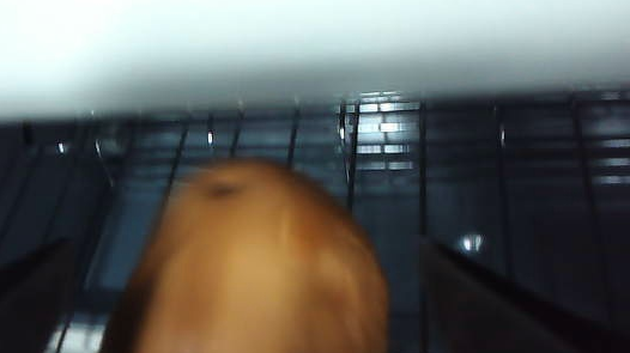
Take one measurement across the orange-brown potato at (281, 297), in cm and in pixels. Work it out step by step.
Real size: about 4.8 cm
Edge pixels: (121, 297), (387, 297)
Apparent size = 387 - 121 = 266 px
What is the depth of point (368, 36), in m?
0.083
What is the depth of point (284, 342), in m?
0.081
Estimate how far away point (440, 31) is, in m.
0.081
